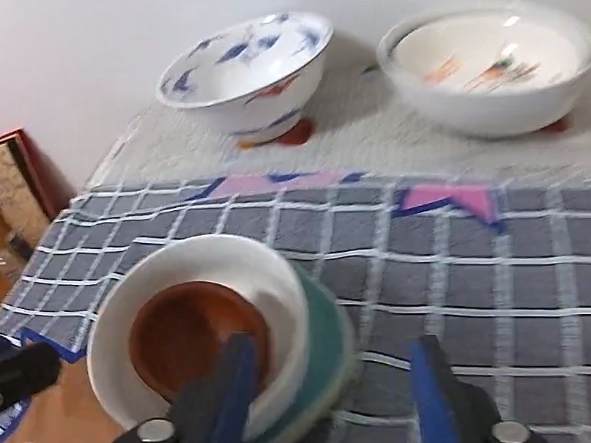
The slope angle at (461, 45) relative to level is 54°.
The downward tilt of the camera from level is 43°.
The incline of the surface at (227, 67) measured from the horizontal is 57°.
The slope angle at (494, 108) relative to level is 75°.
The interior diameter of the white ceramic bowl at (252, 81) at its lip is 16.8 centimeters.
